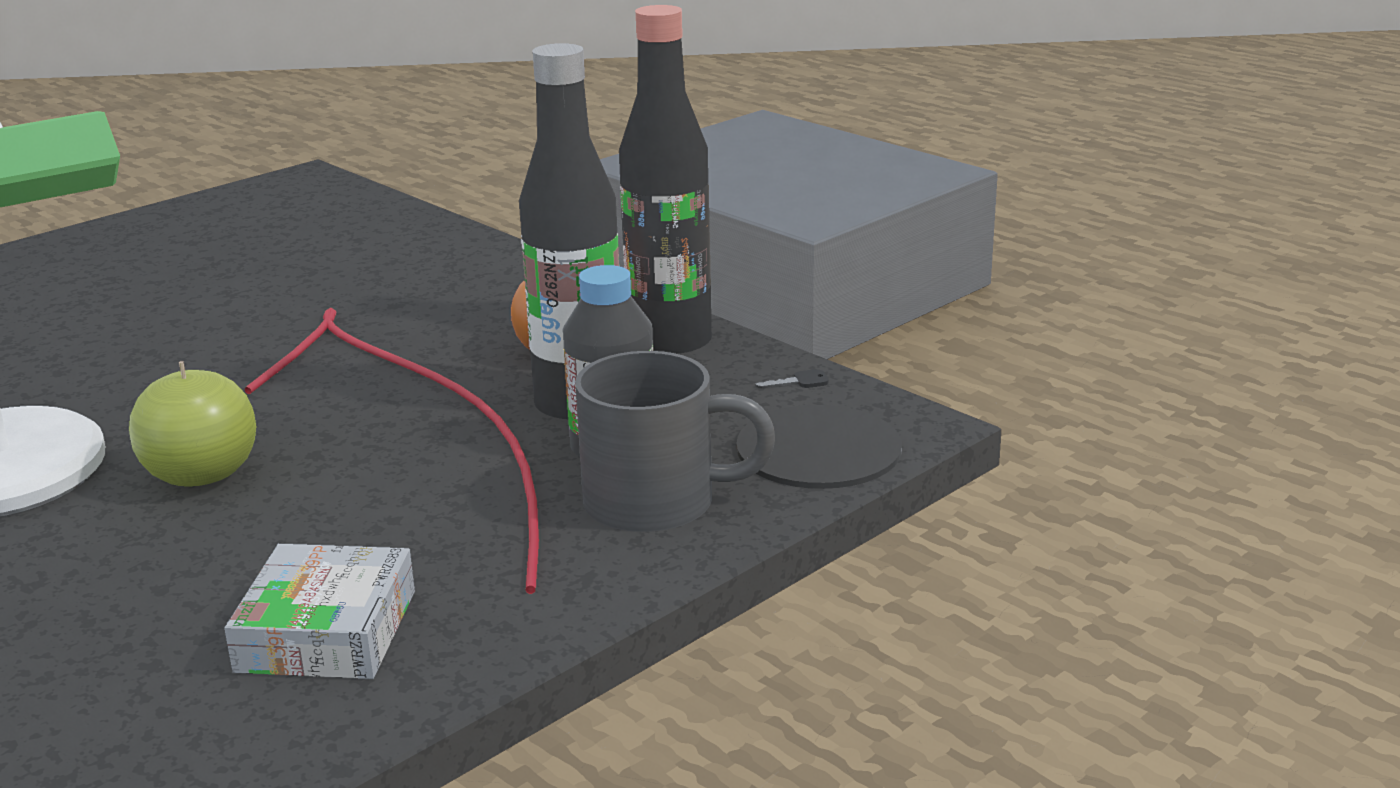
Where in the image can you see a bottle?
[561, 216]

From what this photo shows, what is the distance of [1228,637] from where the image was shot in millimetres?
1862

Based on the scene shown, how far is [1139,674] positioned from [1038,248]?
132.2 cm

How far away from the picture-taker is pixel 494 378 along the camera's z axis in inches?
42.47

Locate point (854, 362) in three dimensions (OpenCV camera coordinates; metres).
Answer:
(0.247, -0.050, 2.554)

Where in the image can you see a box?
(321, 611)

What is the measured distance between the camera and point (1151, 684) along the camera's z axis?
5.857 ft

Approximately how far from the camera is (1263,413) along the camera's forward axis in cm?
236.4

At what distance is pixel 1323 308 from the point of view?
8.865 feet

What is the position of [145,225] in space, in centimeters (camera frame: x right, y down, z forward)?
(-47.4, -14.4, 136.5)

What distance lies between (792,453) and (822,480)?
37 millimetres

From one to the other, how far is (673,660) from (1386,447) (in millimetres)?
1111

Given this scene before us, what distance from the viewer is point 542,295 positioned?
3.244 ft

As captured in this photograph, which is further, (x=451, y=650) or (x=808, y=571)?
(x=808, y=571)

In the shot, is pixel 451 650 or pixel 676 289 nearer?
pixel 451 650

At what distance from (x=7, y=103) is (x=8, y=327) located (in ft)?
10.453

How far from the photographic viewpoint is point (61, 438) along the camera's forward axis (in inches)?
38.40

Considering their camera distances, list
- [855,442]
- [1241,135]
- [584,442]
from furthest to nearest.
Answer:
[1241,135] → [855,442] → [584,442]

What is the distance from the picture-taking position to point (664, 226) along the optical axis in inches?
41.94
